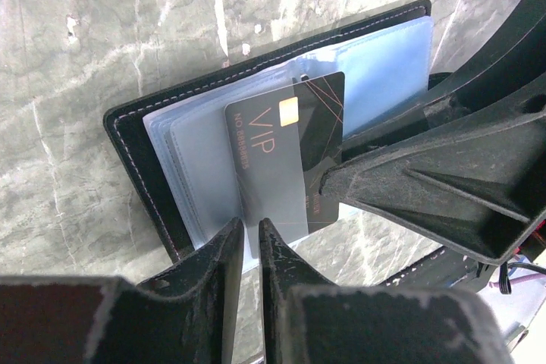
[request] How far apart are the jaw tips and the card holder at (123, 117)? Report lengths in inches. Roughly is fine.
[reply] 3 inches
[request] how far r the fingers from the dark VIP card at (283, 123)
Report lengths in inches. Roughly is fine.
[reply] 2 inches
